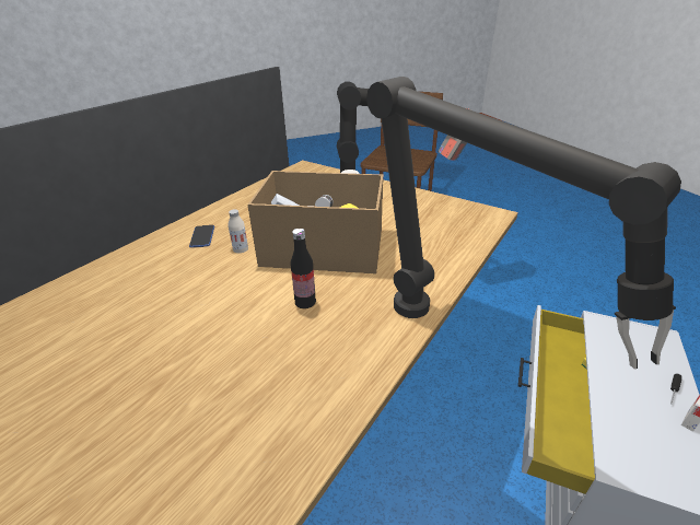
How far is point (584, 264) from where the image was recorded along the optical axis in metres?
2.56

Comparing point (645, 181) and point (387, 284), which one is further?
point (387, 284)

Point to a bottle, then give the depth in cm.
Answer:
(302, 272), 108.8 cm

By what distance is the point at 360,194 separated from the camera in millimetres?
1421

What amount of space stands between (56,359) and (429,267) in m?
0.95

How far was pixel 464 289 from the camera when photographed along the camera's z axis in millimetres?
1231

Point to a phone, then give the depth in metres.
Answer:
(201,236), 1.476 metres

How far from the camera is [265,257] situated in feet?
4.29

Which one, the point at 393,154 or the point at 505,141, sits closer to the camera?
the point at 505,141

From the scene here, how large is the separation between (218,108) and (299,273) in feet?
3.30

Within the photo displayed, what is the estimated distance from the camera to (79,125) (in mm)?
1308

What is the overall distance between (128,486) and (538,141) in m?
0.95

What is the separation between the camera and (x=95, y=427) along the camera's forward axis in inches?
33.74

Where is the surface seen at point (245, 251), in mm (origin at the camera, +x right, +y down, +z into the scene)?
(-353, -39, 1405)

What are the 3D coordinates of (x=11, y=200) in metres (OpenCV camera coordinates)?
(-0.994, -0.181, 1.220)

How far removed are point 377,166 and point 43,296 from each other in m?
1.98

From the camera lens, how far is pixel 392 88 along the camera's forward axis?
86.4cm

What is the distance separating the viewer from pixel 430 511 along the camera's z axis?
1384 mm

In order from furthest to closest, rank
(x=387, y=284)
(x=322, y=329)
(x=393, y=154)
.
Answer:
(x=387, y=284)
(x=322, y=329)
(x=393, y=154)
